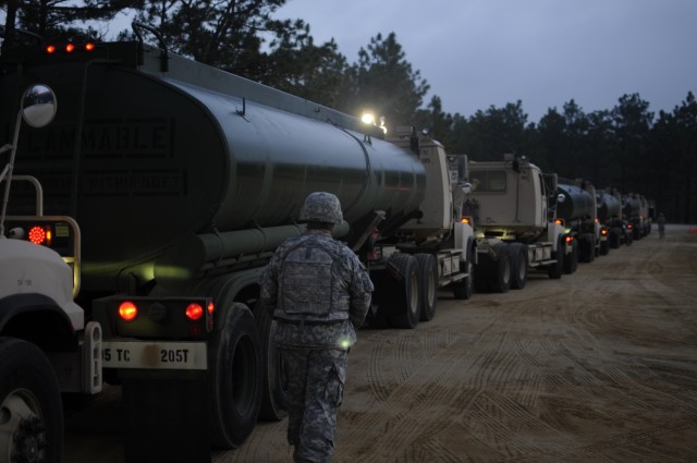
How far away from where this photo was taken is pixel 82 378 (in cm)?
497

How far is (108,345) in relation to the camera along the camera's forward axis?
5.77 metres

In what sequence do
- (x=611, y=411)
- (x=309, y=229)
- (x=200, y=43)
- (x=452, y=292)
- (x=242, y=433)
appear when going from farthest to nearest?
(x=200, y=43) → (x=452, y=292) → (x=611, y=411) → (x=242, y=433) → (x=309, y=229)

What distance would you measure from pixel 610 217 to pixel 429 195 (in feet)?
92.9

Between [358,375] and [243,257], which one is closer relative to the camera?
[243,257]

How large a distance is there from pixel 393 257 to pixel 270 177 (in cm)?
629

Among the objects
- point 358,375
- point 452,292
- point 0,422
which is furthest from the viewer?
point 452,292

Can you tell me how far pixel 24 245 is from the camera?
450cm

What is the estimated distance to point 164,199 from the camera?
621cm

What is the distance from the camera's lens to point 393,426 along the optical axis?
23.6 feet

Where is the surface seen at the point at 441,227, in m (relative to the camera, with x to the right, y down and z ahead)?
(1.68, -0.08, 15.32)

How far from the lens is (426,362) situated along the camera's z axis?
33.8ft

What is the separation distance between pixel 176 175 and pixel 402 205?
703cm

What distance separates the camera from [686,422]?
7449 millimetres

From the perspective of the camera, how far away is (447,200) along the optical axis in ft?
51.3

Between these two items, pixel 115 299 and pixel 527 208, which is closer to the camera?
pixel 115 299

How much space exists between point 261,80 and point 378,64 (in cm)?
3945

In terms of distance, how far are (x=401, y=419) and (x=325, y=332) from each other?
249 cm

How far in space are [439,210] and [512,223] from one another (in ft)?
22.8

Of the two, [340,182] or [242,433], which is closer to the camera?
[242,433]

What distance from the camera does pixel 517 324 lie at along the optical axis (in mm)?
13914

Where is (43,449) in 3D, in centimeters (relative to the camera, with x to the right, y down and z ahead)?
(-157, 112, 435)

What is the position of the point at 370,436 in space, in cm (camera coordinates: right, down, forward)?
(18, 167, 692)
